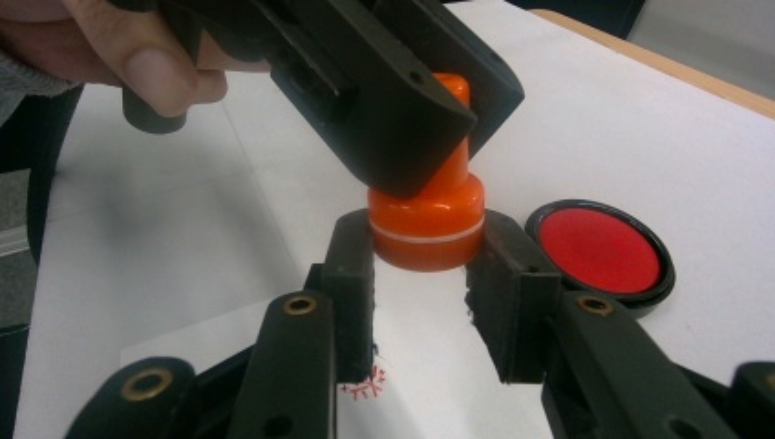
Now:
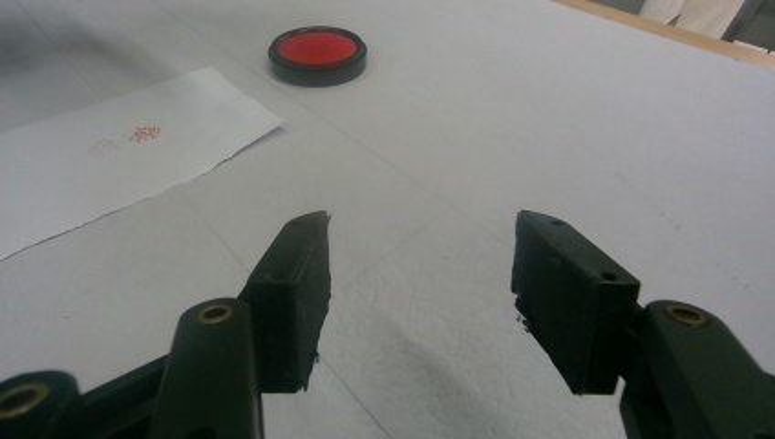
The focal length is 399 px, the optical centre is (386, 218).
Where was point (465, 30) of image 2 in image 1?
out of view
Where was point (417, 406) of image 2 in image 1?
out of view
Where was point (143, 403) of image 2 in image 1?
on the gripper
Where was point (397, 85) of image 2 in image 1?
[731, 343]
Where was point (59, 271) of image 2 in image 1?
out of view
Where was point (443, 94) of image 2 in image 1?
out of view
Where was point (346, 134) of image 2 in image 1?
out of view
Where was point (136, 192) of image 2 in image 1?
out of view
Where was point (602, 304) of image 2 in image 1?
on the gripper
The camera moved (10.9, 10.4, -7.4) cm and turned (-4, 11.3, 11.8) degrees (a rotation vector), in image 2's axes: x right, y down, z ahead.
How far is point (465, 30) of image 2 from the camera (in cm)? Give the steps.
Same point in image 1: out of view, so can't triangulate
Estimated depth ≈ 33.7 cm
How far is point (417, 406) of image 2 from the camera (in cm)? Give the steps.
Same point in image 1: out of view, so can't triangulate
Estimated depth ≈ 12.8 cm
